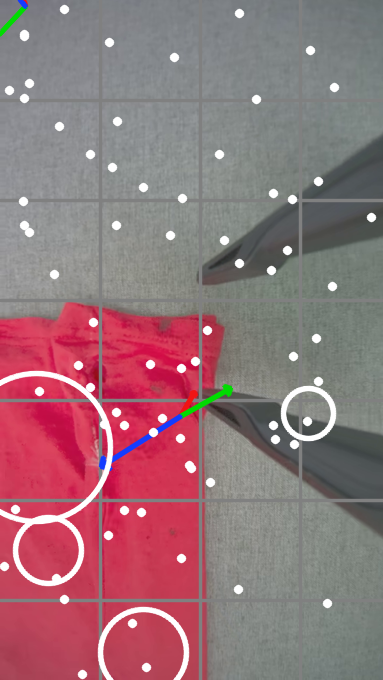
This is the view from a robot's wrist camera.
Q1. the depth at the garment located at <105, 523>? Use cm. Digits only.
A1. 14.5

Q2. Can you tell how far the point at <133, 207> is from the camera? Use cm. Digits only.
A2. 14.8

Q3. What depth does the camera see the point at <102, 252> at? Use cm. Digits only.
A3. 15.0

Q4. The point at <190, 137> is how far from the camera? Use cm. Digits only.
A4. 14.6

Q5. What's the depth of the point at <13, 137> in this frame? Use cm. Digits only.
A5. 16.2

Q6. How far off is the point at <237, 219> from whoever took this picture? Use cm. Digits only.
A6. 14.2

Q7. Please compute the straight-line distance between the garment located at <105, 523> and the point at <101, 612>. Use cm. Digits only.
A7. 6.0

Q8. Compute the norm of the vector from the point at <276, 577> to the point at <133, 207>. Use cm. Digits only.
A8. 22.1

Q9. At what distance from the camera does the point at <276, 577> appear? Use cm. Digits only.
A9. 14.0

